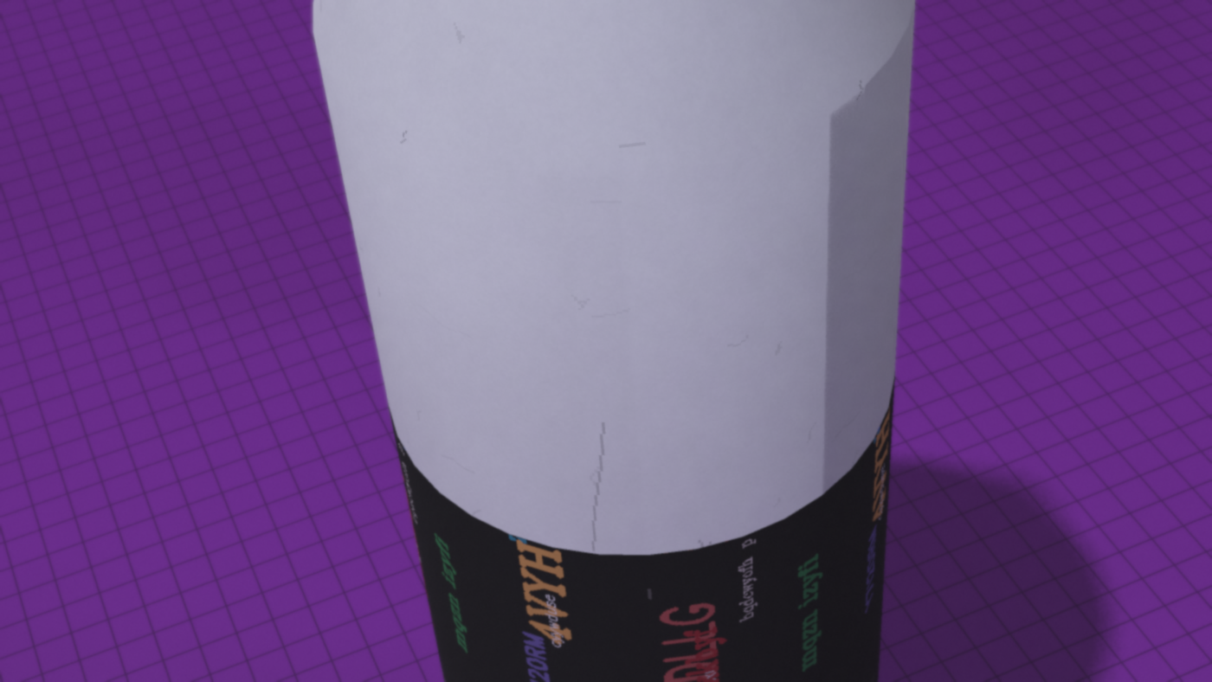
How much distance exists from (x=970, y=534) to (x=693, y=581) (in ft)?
0.686

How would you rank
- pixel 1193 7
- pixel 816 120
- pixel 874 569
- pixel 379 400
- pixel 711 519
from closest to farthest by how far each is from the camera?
pixel 816 120, pixel 711 519, pixel 874 569, pixel 379 400, pixel 1193 7

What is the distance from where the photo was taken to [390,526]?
52.2cm

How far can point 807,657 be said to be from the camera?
343 mm

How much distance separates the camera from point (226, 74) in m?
0.674

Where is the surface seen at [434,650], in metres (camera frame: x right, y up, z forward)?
(-0.043, -0.078, 0.492)

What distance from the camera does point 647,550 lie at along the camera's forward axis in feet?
1.012

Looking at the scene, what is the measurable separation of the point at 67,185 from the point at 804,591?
38.1 cm

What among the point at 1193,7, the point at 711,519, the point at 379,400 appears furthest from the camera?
the point at 1193,7

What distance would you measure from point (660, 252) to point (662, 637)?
0.277 ft

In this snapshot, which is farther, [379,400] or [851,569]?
[379,400]

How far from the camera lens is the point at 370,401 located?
55.6cm

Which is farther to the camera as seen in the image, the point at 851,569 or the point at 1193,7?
the point at 1193,7

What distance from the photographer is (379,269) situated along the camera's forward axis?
0.965 ft

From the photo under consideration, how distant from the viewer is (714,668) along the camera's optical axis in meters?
0.332

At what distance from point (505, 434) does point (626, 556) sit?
30mm

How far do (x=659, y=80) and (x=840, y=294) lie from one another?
5.3 centimetres

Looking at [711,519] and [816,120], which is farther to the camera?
[711,519]

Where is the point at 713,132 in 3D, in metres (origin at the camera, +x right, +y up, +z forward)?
(0.014, 0.027, 0.255)

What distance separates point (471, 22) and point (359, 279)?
34.5 cm

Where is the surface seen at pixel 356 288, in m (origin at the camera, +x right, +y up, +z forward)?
(-0.075, 0.016, 0.591)

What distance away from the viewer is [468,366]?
0.290 m

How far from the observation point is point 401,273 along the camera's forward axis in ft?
0.942
